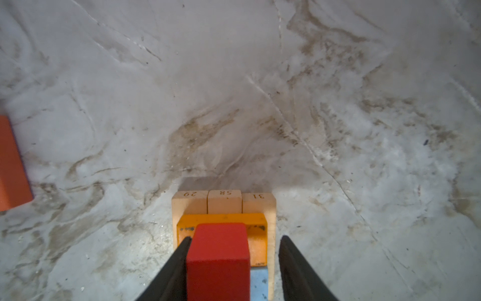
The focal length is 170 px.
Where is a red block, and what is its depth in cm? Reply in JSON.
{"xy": [218, 255], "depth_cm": 7.8}
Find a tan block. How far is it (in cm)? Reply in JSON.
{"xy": [224, 201], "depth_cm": 12.0}
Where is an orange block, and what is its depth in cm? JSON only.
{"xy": [254, 221], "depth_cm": 11.0}
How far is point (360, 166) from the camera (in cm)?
13.7
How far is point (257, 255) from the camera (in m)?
0.11
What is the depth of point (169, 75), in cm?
12.2
